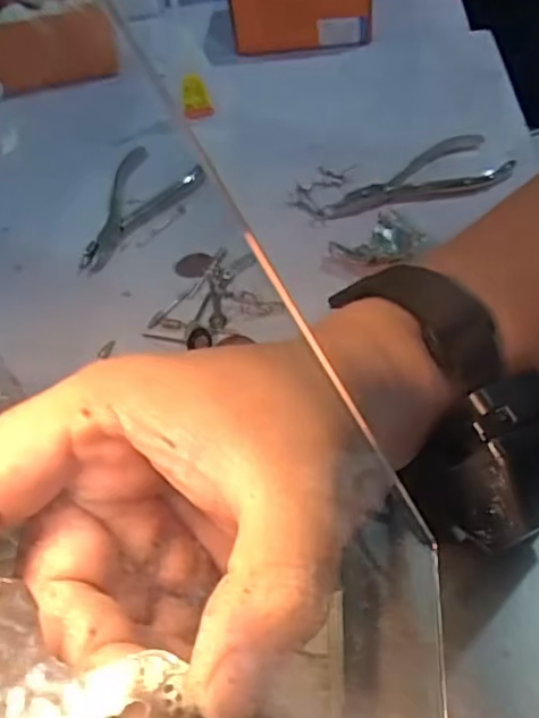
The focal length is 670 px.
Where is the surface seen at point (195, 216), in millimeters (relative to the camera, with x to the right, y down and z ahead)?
(-47, -90, 449)

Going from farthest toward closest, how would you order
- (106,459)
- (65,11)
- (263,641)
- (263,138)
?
(65,11)
(263,138)
(106,459)
(263,641)

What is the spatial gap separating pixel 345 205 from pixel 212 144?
12.7cm

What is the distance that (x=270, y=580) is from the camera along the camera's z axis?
129mm

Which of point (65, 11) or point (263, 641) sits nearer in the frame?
point (263, 641)

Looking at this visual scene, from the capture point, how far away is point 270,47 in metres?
0.656

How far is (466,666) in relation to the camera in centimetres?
22.5

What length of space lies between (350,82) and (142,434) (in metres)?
0.490

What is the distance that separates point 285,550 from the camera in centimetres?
13.4

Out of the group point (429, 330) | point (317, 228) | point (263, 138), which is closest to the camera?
point (429, 330)

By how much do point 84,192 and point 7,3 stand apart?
24.6 cm

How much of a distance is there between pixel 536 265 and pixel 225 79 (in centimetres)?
40.7

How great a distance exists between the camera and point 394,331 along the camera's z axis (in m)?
0.211

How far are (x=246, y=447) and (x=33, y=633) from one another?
0.061 meters

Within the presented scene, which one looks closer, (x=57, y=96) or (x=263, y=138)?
(x=263, y=138)

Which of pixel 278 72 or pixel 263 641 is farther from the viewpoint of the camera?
pixel 278 72

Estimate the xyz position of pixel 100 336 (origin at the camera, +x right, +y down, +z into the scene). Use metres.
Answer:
(-0.095, -0.011, 0.386)

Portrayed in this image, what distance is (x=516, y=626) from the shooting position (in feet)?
0.765

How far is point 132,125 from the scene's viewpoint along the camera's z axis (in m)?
0.548

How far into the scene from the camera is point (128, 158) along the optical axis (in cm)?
49.6

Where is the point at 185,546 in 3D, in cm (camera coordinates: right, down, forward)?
(-2.4, 5.3, 18.5)

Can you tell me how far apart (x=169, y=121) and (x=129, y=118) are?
0.032m

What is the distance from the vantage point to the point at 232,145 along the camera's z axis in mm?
502
